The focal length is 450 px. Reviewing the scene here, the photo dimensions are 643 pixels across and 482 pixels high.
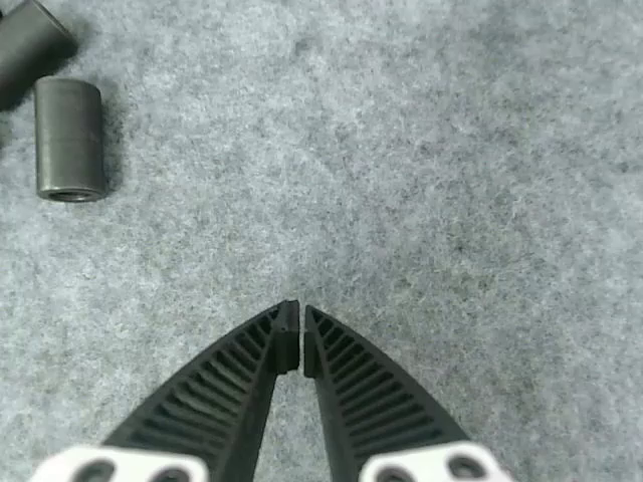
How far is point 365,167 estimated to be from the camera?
0.144 m

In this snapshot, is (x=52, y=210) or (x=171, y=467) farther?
(x=52, y=210)

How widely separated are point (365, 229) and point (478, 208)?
0.119ft

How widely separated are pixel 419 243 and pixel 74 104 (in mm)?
111

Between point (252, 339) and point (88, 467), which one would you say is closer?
point (88, 467)

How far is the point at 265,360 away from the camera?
10.5cm

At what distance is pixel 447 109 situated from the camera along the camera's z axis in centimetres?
14.6

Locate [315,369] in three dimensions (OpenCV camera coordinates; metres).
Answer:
(-0.004, 0.032, 0.115)

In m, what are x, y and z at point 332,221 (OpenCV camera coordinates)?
(0.000, -0.006, 0.143)

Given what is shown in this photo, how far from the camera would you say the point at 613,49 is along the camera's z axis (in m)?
0.148

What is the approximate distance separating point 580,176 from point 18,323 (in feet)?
0.595

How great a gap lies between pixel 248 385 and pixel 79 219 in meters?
0.087

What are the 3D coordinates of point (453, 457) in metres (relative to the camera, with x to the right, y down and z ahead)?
(0.020, 0.036, 0.076)

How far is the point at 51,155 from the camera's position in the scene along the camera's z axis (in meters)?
0.132

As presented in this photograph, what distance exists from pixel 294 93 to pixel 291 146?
1.8 centimetres

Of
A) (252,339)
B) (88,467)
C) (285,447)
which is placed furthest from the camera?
(285,447)

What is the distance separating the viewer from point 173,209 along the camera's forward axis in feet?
0.473

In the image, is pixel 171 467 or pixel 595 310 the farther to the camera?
pixel 595 310

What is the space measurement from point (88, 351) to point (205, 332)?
3.6cm

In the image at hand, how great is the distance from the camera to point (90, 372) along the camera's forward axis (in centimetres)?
13.9

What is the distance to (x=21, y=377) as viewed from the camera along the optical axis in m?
0.139

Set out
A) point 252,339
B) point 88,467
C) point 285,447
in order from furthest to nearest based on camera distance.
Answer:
point 285,447 > point 252,339 > point 88,467

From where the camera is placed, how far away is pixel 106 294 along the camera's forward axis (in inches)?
5.57
